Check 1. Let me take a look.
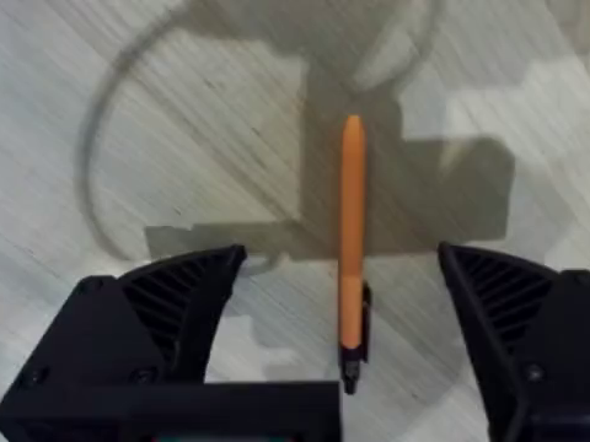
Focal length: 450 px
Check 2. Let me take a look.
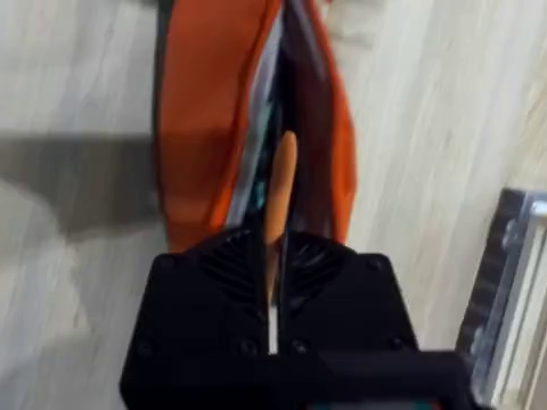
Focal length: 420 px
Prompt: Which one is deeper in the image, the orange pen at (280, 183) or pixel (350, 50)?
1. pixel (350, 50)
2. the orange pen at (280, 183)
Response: 1

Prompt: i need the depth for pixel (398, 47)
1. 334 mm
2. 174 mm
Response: 1

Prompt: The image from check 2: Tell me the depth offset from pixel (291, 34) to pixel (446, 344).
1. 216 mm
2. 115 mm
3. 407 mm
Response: 1

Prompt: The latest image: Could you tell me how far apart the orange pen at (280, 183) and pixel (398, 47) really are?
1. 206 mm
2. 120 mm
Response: 1

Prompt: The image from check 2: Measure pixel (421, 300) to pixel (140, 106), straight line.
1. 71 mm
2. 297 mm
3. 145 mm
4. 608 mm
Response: 2

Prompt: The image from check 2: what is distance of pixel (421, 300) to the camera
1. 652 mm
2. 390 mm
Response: 2

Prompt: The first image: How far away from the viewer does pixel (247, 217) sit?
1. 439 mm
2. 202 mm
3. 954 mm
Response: 2

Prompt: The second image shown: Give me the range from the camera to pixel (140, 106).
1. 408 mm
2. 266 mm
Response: 2

